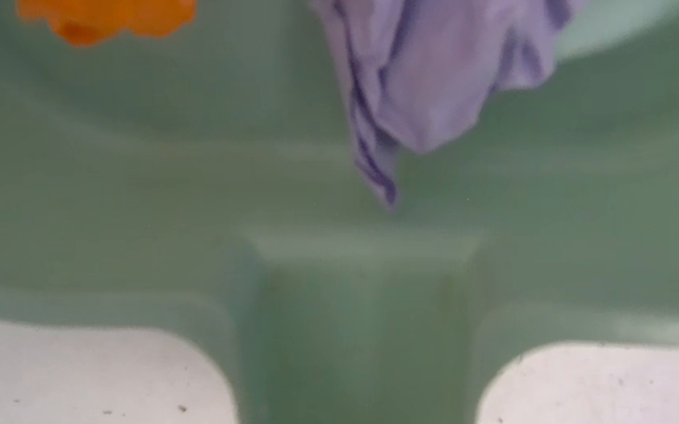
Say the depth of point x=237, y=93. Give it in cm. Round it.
8 centimeters
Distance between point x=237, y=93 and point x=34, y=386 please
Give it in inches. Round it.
4 inches
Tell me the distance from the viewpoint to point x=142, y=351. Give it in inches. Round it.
5 inches
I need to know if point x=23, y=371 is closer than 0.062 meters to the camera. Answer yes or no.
no
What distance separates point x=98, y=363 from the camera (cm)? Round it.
12 centimeters
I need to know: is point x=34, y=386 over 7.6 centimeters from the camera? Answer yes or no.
yes
